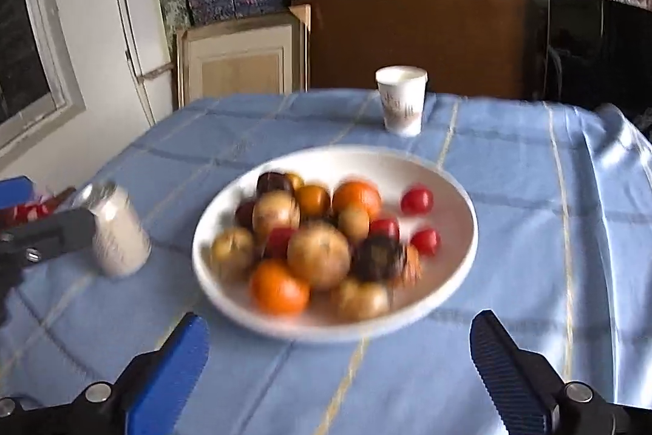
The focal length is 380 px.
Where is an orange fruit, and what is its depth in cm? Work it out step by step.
Location: (276, 290)
Endpoints: (254, 270), (301, 311)
Apparent span = √((301 − 254)² + (311 − 270)²) = 62 px
True span ≈ 4.6 cm
Depth = focal length × true span / apparent span = 380 × 4.6 / 62 = 28.2 cm
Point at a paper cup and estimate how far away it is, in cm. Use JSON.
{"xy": [400, 85], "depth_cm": 48.3}
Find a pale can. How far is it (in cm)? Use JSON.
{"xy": [121, 243], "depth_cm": 33.0}
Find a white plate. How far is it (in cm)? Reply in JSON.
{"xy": [391, 170], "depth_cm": 41.3}
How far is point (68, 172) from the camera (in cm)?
116.7
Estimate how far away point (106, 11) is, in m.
1.14
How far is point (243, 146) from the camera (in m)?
0.56
